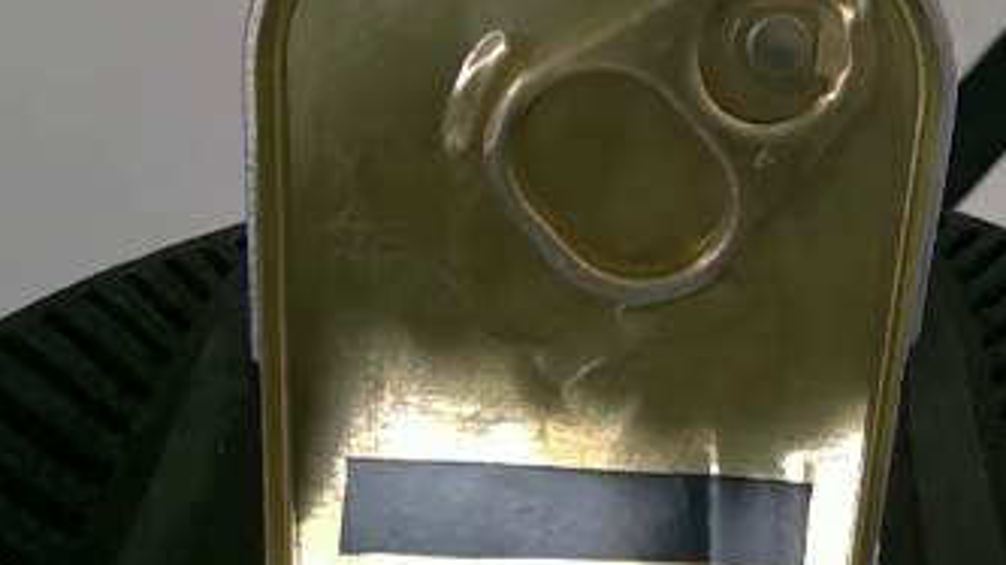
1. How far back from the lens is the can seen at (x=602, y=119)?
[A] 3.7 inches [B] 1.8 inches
A
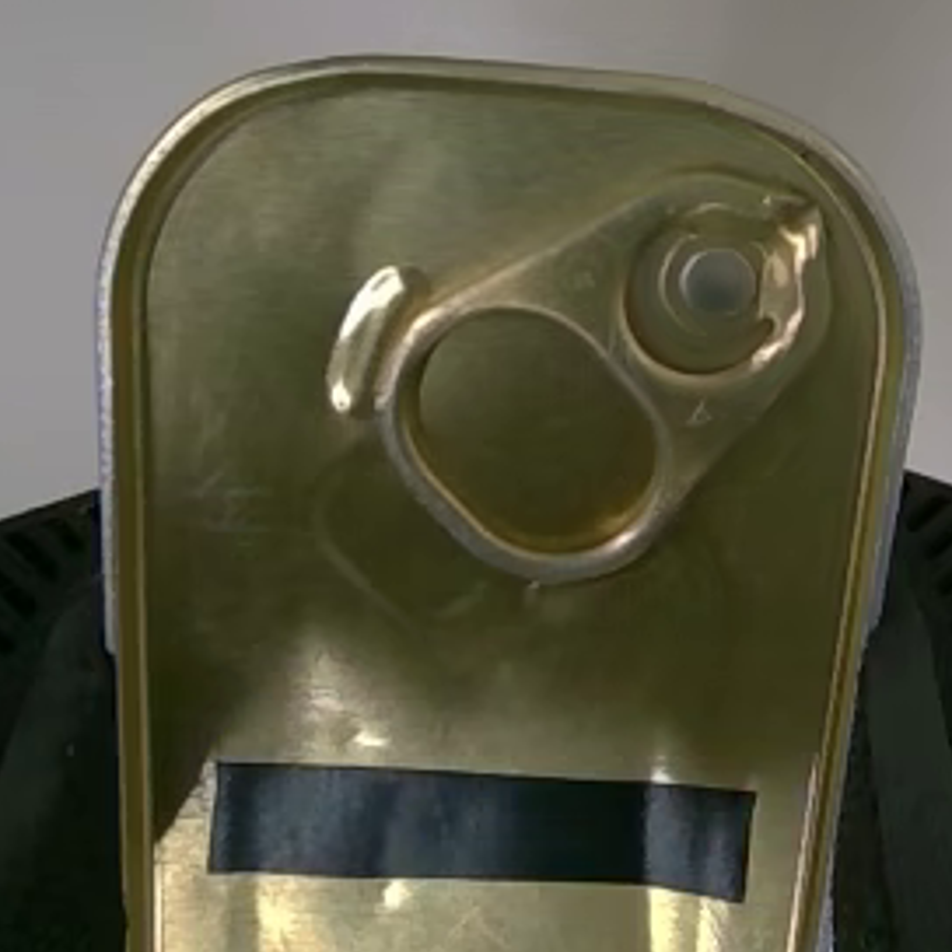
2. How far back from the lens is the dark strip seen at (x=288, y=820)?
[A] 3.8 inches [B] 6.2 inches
A
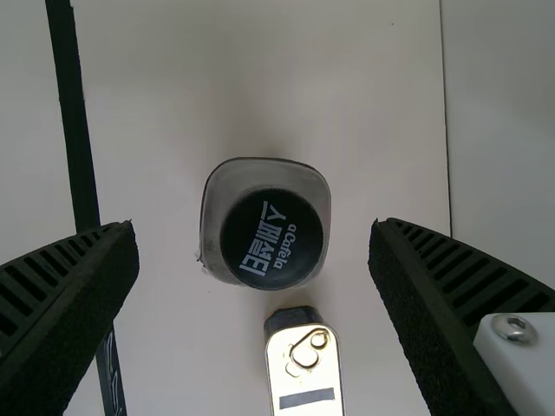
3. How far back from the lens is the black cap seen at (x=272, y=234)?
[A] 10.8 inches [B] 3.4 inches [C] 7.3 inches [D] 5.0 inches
D
